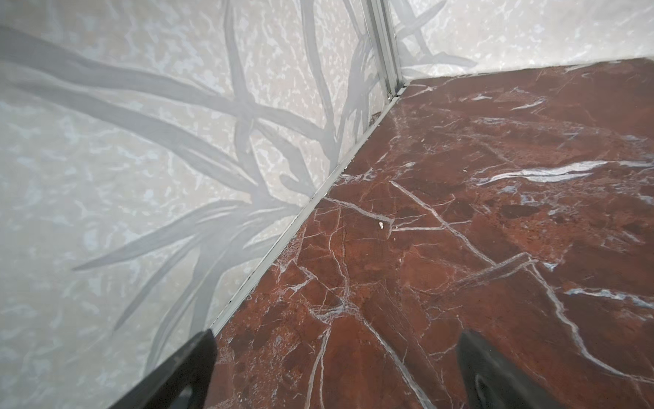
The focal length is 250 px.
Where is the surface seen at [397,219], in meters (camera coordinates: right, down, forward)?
(0.076, 0.015, 0.261)

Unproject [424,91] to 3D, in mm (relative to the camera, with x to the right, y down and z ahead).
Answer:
(159, -172, 400)

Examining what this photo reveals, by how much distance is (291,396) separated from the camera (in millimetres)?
195

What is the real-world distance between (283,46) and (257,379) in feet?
1.18

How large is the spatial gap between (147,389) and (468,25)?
0.50 meters

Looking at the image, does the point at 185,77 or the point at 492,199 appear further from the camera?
the point at 185,77

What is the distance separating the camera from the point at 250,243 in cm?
35.9

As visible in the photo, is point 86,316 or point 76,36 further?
point 86,316

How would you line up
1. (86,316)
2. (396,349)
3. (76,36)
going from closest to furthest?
(396,349) < (76,36) < (86,316)

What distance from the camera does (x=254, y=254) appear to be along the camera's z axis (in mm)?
366

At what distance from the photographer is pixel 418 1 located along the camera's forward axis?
0.39 m

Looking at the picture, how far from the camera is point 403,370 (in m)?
0.17

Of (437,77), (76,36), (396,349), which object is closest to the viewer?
(396,349)

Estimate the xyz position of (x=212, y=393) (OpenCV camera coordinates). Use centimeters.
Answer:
(-10.0, 15.6, 22.3)

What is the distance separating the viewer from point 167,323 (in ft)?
0.98

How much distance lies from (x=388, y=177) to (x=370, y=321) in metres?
0.17

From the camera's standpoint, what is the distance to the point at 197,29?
0.27 meters

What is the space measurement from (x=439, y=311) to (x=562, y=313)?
0.246ft

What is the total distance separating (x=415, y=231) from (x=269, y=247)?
8.89 inches

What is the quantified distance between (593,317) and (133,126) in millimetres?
386

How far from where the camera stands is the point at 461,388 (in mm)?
155

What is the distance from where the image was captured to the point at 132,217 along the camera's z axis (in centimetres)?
25.7

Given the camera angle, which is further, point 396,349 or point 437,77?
point 437,77
